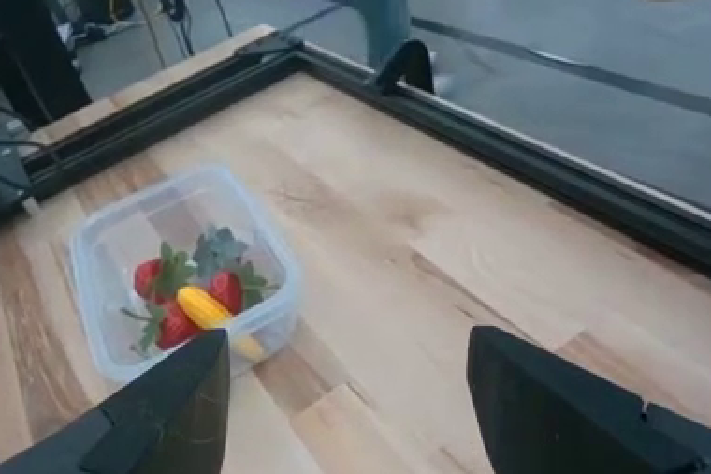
**Find: distance between gripper tips and the red strawberry seen at (225, 289).
a: 263mm b: 390mm c: 579mm**
a: 263mm

